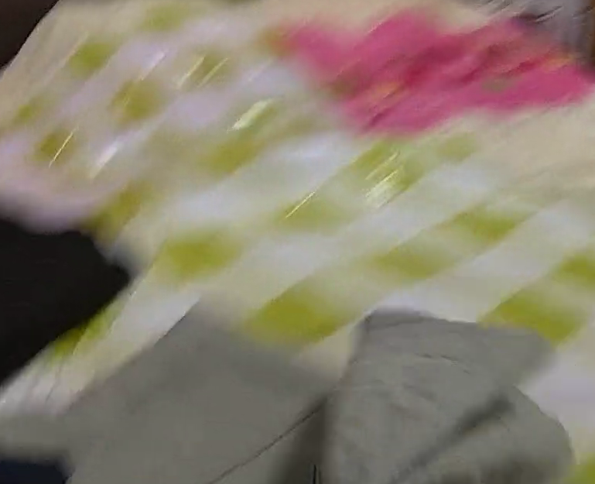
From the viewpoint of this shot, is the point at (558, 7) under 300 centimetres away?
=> Yes.
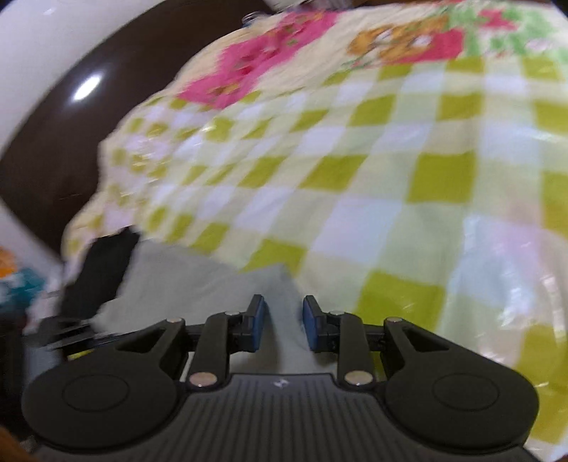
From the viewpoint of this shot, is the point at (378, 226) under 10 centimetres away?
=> No.
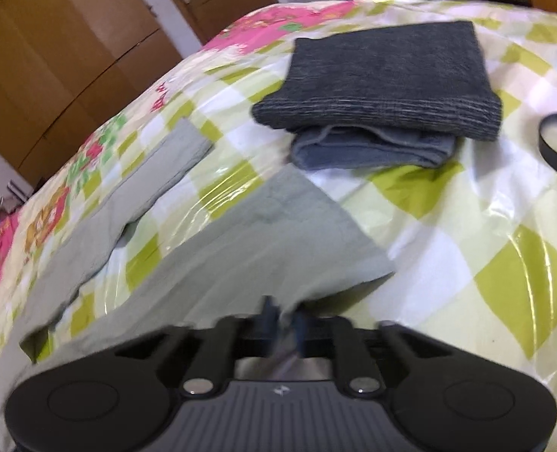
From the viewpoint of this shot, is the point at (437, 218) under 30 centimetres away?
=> Yes.
